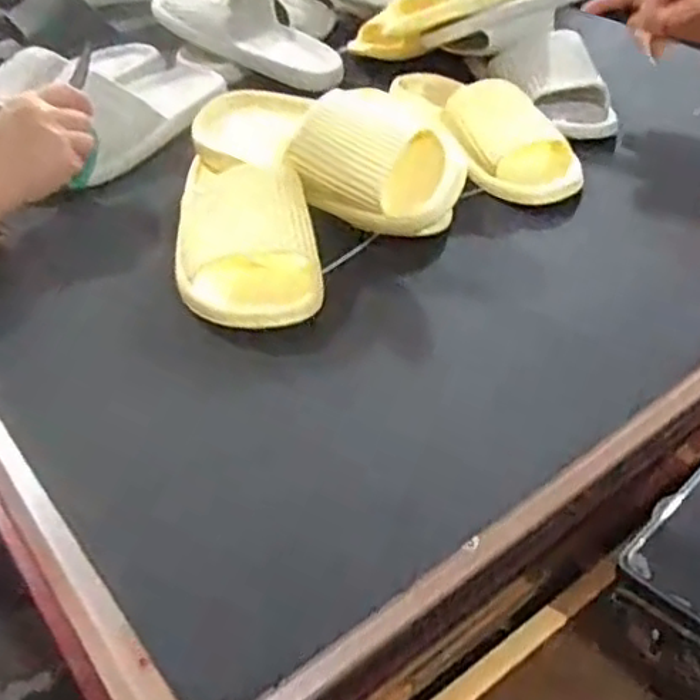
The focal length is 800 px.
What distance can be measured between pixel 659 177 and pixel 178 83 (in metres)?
0.515

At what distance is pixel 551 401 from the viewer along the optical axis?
57.9 centimetres

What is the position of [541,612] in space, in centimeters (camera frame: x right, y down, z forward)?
(12.5, 17.0, 53.4)

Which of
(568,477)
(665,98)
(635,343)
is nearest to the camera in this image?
(568,477)

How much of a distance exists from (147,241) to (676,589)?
466mm

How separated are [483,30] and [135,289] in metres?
0.477

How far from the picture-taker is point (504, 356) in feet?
1.927

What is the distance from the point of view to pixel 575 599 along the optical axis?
0.543 metres

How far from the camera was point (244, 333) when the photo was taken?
0.600 metres

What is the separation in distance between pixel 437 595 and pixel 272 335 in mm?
236

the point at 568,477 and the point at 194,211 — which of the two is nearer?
the point at 568,477

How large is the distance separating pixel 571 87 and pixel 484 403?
0.410m

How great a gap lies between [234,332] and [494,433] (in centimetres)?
20.4

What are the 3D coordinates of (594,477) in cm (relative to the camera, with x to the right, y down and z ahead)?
(15.1, 7.8, 50.1)

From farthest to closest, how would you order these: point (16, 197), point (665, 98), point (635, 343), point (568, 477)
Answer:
point (665, 98) > point (16, 197) > point (635, 343) > point (568, 477)

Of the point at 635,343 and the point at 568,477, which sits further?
the point at 635,343

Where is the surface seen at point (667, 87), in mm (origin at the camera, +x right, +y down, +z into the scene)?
(362, -298, 881)

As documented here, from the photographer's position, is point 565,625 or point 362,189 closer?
point 565,625

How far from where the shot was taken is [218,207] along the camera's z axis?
617mm

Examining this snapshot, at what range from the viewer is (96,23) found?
3.255 ft

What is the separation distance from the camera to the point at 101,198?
712mm

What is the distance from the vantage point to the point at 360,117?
2.070ft

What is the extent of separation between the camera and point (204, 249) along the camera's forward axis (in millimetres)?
608
